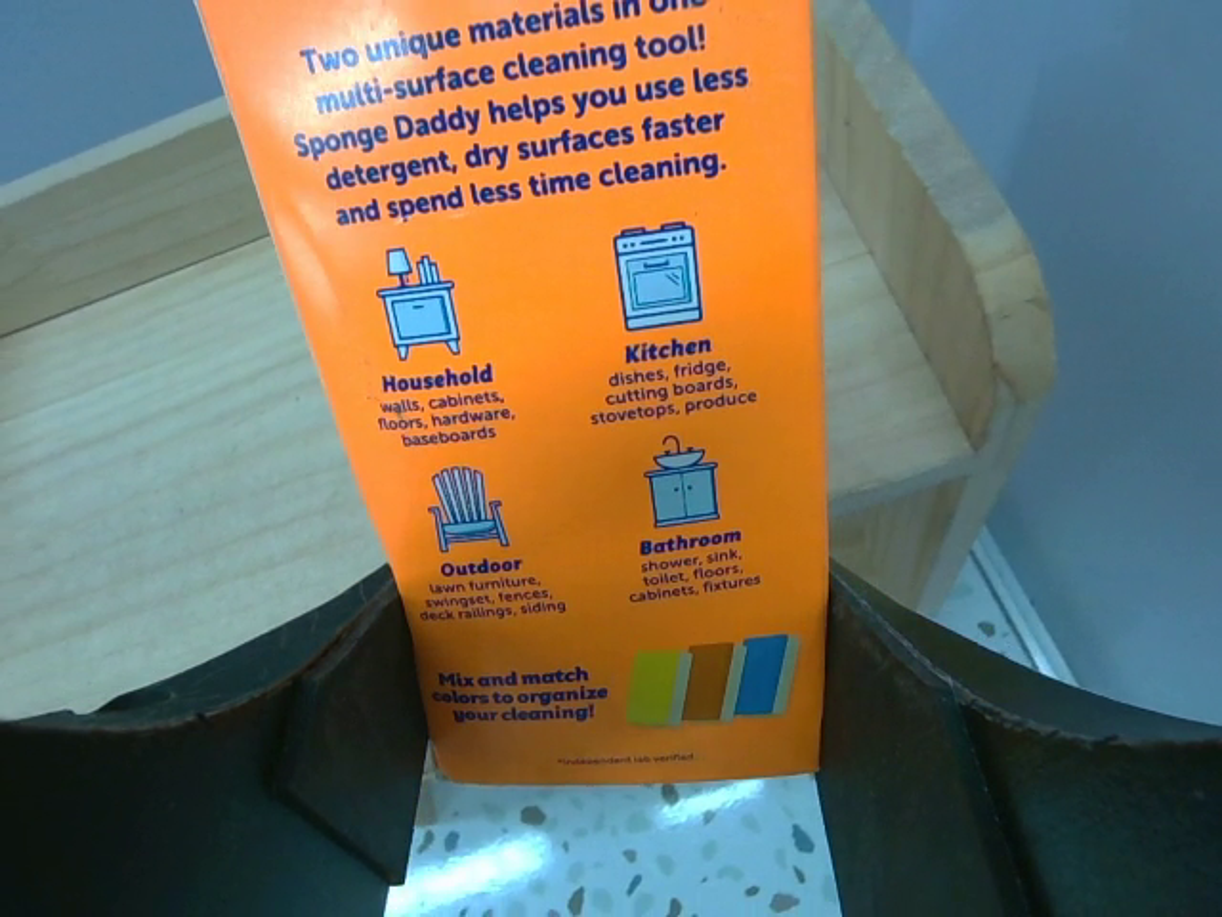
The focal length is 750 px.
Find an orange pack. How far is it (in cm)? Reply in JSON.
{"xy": [541, 209], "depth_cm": 8.7}
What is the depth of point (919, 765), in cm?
7.9
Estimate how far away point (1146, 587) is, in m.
0.445
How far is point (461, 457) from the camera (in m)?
0.101
